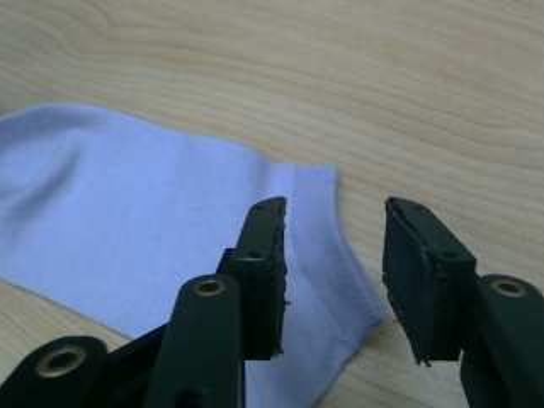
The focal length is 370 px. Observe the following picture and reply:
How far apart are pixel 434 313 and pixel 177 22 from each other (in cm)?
20.9

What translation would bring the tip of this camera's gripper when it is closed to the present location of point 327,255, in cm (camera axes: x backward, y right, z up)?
(-1.7, 0.1, -1.2)

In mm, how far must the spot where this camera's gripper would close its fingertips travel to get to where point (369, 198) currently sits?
38

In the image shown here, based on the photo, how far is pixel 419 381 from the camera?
109mm

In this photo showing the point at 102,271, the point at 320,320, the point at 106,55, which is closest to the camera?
the point at 320,320

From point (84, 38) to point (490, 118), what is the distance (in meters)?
0.220

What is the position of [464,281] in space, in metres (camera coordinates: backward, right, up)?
(-0.068, 0.037, -0.015)

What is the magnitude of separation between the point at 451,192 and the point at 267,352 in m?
0.100

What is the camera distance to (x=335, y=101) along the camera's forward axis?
16.9cm

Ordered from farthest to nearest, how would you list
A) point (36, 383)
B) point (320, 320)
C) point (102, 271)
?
point (102, 271), point (320, 320), point (36, 383)

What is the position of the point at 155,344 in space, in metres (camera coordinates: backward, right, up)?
(-0.066, -0.020, -0.025)

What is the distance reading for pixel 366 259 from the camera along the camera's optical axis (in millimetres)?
131

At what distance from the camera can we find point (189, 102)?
0.183 meters

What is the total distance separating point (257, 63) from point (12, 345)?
0.512ft

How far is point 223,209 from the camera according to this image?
0.149 metres

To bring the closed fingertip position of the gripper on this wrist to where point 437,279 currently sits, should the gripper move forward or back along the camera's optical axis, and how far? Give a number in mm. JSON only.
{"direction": "back", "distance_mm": 42}

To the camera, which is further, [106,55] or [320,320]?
[106,55]

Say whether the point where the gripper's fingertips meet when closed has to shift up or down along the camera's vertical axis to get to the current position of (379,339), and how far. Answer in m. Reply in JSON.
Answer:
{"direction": "down", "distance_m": 0.037}

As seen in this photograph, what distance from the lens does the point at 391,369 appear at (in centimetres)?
11.2

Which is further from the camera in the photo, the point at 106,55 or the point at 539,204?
the point at 106,55

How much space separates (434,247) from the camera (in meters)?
0.072

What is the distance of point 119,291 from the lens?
0.459 feet

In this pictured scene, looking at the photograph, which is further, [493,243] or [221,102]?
[221,102]

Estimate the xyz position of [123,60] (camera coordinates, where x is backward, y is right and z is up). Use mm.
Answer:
(-205, -79, 77)

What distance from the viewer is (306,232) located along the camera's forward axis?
135mm

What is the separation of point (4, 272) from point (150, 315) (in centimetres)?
6.4
